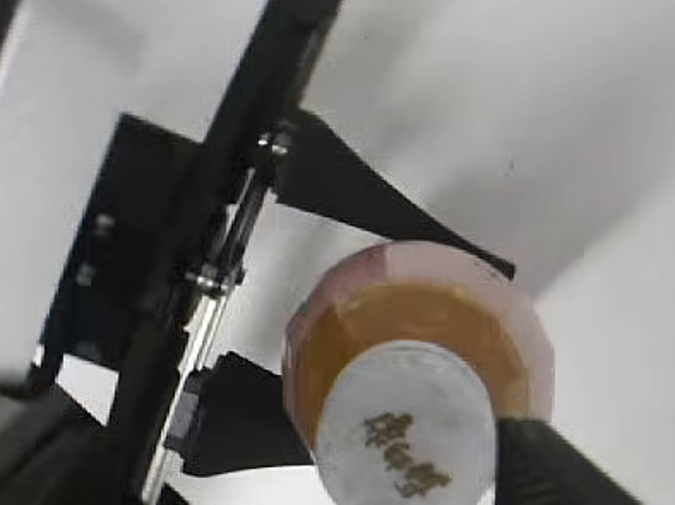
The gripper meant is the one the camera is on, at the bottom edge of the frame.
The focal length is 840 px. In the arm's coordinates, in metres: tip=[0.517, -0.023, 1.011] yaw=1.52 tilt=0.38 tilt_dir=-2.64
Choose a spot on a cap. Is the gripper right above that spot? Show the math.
Cap: pixel (408, 439)
Spot straight below the gripper: (320, 462)
Offset right in the picture ≈ 0.014 m
Offset up in the picture ≈ 0.004 m
Picture right, in the arm's axes = (cos(yaw), sin(yaw)) = (cos(1.52), sin(1.52)) = (0.051, 0.999)
Picture up, in the arm's axes = (-sin(yaw), cos(yaw)) = (-0.999, 0.051)
Move = offset right · picture right + offset up · picture up = 0.014 · (0.051, 0.999) + 0.004 · (-0.999, 0.051) = (-0.003, 0.014) m
New position = tip + move = (0.517, -0.023) + (-0.003, 0.014) = (0.514, -0.009) m
Length of the move = √((-0.003)² + 0.014²) = 0.014 m
Lined up (within 0.02 m)? 0.014 < 0.02, so yes
